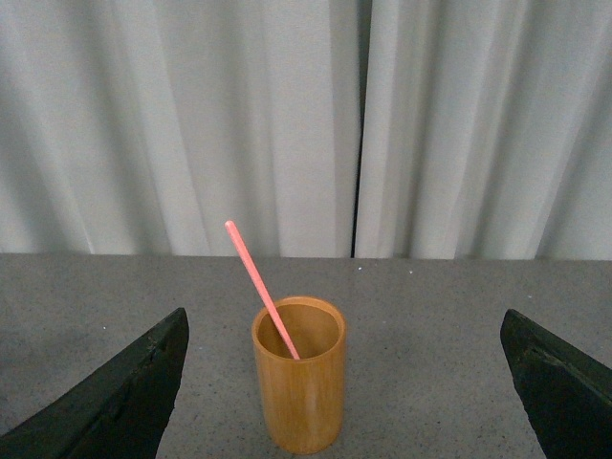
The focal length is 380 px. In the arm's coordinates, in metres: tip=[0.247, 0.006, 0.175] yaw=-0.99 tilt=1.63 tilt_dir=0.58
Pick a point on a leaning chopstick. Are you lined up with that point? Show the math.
Leaning chopstick: at (259, 284)
Going straight down, the gripper lands: below the picture
Gap right in the picture ≈ -0.053 m
Gap up in the picture ≈ 0.196 m
Picture right, in the arm's axes = (cos(yaw), sin(yaw)) = (cos(-0.99), sin(-0.99)) = (0.549, -0.836)
Picture up, in the arm's axes = (-sin(yaw), cos(yaw)) = (0.836, 0.549)
Move = gap right * picture right + gap up * picture up = -0.053 * (0.549, -0.836) + 0.196 * (0.836, 0.549) = (0.135, 0.152) m
Target = tip + move = (0.247, 0.006) + (0.135, 0.152) = (0.382, 0.158) m
Length of the move = sqrt(0.135^2 + 0.152^2) = 0.203 m
Lined up (within 0.02 m)? 0.203 >= 0.02, so no
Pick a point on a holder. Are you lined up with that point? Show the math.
Holder: at (297, 387)
Going straight down, the gripper lands: below the picture
Gap right in the picture ≈ -0.020 m
Gap up in the picture ≈ 0.135 m
Picture right, in the arm's axes = (cos(yaw), sin(yaw)) = (cos(-0.99), sin(-0.99)) = (0.549, -0.836)
Picture up, in the arm's axes = (-sin(yaw), cos(yaw)) = (0.836, 0.549)
Move = gap right * picture right + gap up * picture up = -0.020 * (0.549, -0.836) + 0.135 * (0.836, 0.549) = (0.102, 0.091) m
Target = tip + move = (0.247, 0.006) + (0.102, 0.091) = (0.349, 0.097) m
Length of the move = sqrt(0.102^2 + 0.091^2) = 0.137 m
Lined up (within 0.02 m)? 0.137 >= 0.02, so no
